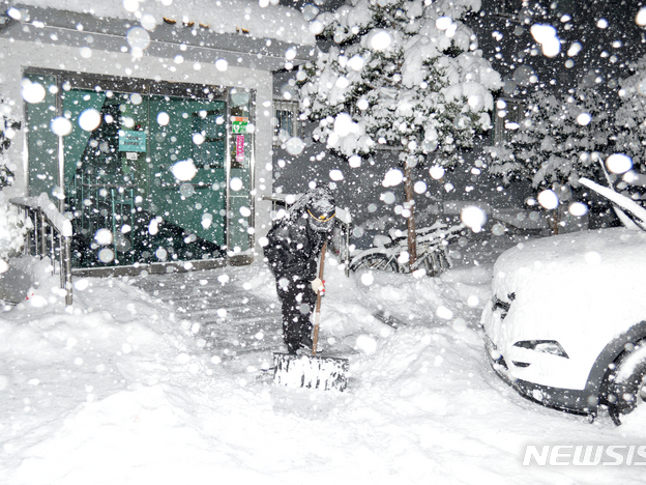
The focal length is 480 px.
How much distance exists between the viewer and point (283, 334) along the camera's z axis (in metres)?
4.80

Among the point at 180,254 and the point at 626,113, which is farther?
the point at 626,113

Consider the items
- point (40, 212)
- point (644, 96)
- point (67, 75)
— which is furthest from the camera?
point (644, 96)

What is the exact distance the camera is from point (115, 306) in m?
5.48

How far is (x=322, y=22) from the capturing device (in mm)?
7525

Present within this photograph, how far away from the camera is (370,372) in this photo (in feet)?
14.4

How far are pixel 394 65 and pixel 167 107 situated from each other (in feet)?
19.4

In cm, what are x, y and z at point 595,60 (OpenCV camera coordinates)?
(728, -486, 1308)

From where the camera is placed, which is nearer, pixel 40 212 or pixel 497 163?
pixel 40 212

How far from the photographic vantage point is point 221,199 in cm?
846

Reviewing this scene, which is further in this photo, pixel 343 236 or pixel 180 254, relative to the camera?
pixel 180 254

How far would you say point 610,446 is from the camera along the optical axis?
3097mm

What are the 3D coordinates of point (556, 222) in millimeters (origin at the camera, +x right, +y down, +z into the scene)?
(4897, -423, 10245)

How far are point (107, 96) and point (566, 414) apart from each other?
833 centimetres

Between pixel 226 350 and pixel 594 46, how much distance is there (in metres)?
13.2

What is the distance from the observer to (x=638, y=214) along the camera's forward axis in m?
3.81

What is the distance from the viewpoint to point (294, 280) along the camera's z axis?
452 cm

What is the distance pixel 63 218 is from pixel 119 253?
297cm

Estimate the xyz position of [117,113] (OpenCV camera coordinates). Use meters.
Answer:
(-4.14, -2.59, 9.48)

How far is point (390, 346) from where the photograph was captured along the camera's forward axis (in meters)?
4.79

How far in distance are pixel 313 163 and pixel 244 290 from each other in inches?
135

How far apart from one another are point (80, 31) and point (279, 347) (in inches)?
182

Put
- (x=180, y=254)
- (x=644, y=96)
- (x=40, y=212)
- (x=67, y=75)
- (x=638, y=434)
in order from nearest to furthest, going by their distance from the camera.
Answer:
(x=638, y=434) < (x=40, y=212) < (x=67, y=75) < (x=180, y=254) < (x=644, y=96)
